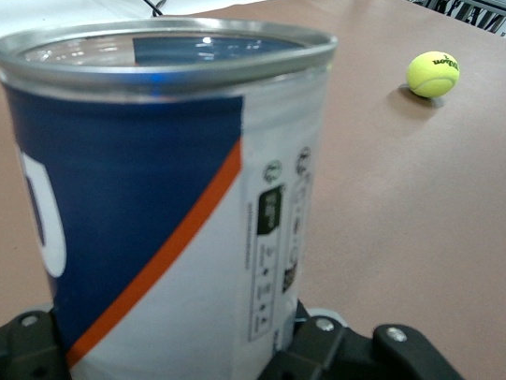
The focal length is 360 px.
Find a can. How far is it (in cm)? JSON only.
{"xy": [166, 132], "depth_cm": 6.9}
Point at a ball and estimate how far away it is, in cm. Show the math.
Pixel: (432, 75)
Edge pixels: (433, 51), (433, 96)
Apparent size = 96 - 51 = 45 px
True size: about 6.6 cm
Distance from the camera = focal length * true size / apparent size = 360 * 6.6 / 45 = 52.8 cm
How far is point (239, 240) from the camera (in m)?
0.082
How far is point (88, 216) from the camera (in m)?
0.077
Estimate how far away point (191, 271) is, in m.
0.080
